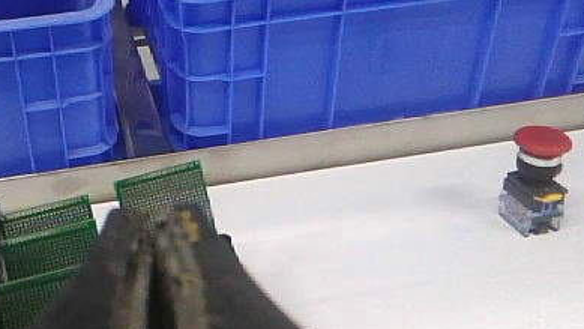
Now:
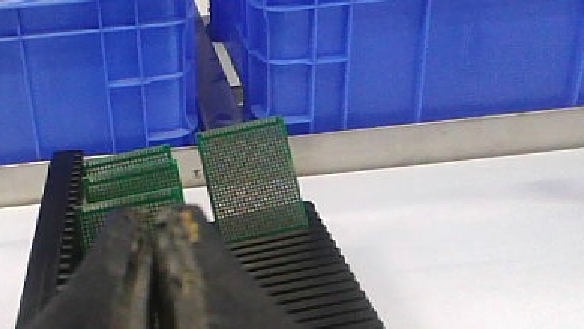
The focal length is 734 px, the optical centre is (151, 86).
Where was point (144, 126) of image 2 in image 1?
[64, 145]
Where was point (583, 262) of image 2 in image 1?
[476, 286]
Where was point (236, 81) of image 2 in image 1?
[156, 76]
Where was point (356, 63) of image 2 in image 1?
[272, 76]
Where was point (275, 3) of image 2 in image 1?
[192, 24]
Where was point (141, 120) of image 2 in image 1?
[60, 140]
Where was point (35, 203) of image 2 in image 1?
out of view
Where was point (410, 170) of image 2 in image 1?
[322, 177]
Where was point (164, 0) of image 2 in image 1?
[80, 27]
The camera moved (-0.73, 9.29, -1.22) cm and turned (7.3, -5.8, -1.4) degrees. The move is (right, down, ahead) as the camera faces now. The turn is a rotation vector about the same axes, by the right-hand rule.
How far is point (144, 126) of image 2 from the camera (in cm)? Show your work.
In image 1: (64, 145)
Lens distortion: small
Without the rotation = (64, 145) rotated by (-7.3, 5.8, 1.4) degrees = (135, 239)
Parallax in y = 239 - 126 = 113 px
Pixels from centre = 239 - 86 = 153 px
Depth = (focal length * move down - pixels from centre * move ahead) / parallax = (734 * 9.29 - 153 * (-1.22)) / 113 = (6818.86 - (-186.66)) / 113 = 7005.52 / 113 = 62.0 cm
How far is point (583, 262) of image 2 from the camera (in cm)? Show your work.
In image 1: (476, 286)
Lens distortion: small
Without the rotation = (476, 286) rotated by (-7.3, 5.8, 1.4) degrees = (581, 415)
Parallax in y = 415 - 262 = 153 px
Pixels from centre = 415 - 86 = 329 px
Depth = (focal length * move down - pixels from centre * move ahead) / parallax = (734 * 9.29 - 329 * (-1.22)) / 153 = (6818.86 - (-401.38)) / 153 = 7220.24 / 153 = 47.2 cm
